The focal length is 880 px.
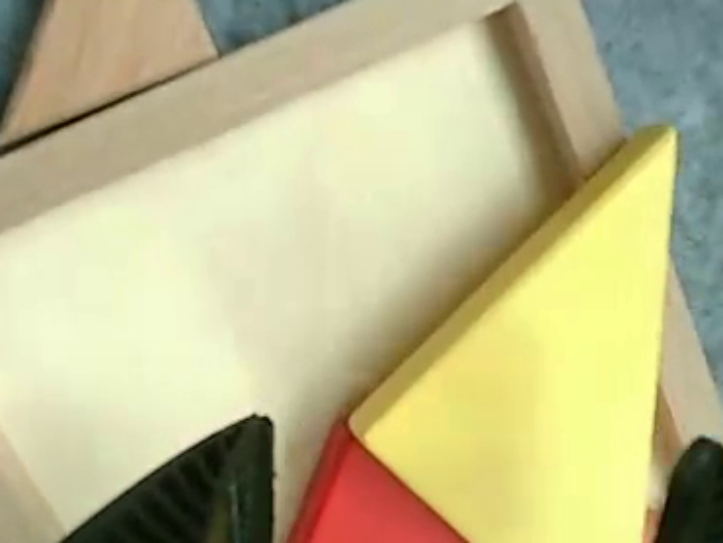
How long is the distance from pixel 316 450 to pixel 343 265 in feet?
0.106

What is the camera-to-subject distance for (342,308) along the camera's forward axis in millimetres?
145

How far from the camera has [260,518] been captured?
0.111 meters

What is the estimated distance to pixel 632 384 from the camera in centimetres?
14.7

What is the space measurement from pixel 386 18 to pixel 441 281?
0.044 meters

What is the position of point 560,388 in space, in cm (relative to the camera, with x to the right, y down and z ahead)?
(3.2, 1.9, 14.4)

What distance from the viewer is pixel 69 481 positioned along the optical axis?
14.1 cm

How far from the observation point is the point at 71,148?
12.5cm

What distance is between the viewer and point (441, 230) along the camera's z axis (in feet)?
0.480

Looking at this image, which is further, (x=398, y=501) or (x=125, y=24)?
(x=398, y=501)

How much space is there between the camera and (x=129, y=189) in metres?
0.132

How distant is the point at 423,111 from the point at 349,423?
0.052 meters

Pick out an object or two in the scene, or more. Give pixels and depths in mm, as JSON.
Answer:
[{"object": "yellow triangle", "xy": [552, 378], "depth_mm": 143}, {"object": "square wooden tray", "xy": [180, 94], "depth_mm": 127}]

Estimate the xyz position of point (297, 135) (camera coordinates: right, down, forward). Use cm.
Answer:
(-1.0, -2.1, 13.8)

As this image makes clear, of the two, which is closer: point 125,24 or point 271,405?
point 125,24

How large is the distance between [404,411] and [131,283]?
4.7 centimetres

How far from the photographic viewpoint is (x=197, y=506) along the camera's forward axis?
0.336ft
